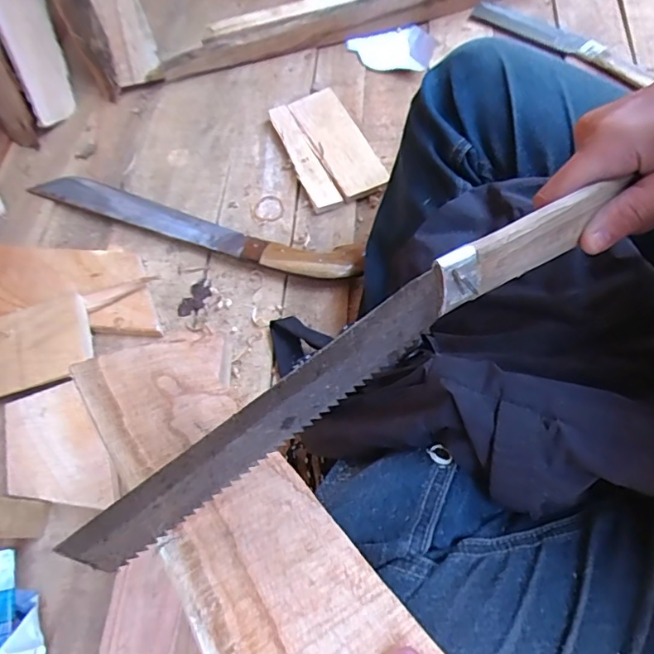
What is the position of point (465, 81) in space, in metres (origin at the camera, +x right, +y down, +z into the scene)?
(0.113, -0.200, 0.413)

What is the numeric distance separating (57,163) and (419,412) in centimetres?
62.2

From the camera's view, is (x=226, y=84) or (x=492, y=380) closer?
(x=492, y=380)

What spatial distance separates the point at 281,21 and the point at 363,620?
762mm

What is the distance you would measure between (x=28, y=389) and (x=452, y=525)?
1.436 ft

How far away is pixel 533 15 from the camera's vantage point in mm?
753

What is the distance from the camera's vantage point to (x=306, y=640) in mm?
196

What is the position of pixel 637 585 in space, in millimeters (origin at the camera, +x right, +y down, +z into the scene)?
(143, 119, 234)

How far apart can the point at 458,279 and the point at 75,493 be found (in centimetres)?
40.4

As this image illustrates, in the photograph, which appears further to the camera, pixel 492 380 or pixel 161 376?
pixel 161 376

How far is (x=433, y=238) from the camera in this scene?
36.6 cm

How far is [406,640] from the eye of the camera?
0.674 ft

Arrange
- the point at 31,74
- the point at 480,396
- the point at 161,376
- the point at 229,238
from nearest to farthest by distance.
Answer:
1. the point at 480,396
2. the point at 161,376
3. the point at 229,238
4. the point at 31,74

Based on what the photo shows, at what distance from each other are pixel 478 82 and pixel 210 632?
0.41 m

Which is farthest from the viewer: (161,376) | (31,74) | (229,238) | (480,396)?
(31,74)

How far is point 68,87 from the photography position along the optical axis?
0.71 metres

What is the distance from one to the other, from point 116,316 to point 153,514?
1.202 feet

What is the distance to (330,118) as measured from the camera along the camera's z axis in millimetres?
661

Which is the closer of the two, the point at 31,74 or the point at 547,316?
the point at 547,316

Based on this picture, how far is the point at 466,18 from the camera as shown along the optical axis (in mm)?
752

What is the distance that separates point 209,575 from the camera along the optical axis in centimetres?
21.2

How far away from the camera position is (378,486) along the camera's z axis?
0.873ft

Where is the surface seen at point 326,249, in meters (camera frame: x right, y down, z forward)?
(0.000, -0.089, 0.584)
